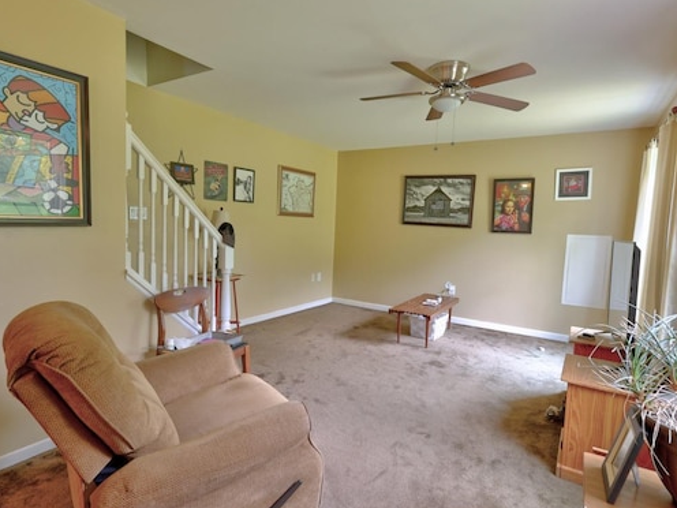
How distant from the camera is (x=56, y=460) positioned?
1.98 m

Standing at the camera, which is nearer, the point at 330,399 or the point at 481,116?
the point at 330,399

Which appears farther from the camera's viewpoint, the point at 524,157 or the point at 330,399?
the point at 524,157

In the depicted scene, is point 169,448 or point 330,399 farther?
point 330,399

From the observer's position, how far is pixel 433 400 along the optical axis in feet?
9.23

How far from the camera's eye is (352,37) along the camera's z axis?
7.46 ft

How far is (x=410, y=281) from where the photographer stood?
5404 mm

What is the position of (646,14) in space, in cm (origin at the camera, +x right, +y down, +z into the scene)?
(159, -124, 193)

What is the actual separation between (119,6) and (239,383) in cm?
215

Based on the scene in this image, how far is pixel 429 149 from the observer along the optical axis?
5167 millimetres

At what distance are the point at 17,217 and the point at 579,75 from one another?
11.8ft

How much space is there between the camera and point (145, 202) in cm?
340

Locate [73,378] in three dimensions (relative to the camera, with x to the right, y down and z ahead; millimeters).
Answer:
(-729, 344, 1030)

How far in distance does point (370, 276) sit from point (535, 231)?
7.71ft

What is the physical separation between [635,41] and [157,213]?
12.4ft

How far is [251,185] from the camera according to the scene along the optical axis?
4.50m

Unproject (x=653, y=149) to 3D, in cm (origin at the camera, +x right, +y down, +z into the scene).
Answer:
(280, -93, 330)

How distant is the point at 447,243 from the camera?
5.08m

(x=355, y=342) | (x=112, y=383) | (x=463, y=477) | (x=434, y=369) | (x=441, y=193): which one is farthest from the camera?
(x=441, y=193)

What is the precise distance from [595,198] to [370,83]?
299 centimetres

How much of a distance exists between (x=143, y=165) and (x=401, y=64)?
1.82m

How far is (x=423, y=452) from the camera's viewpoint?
7.13 feet

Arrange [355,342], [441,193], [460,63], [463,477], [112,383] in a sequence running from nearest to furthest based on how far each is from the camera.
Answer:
[112,383] < [463,477] < [460,63] < [355,342] < [441,193]
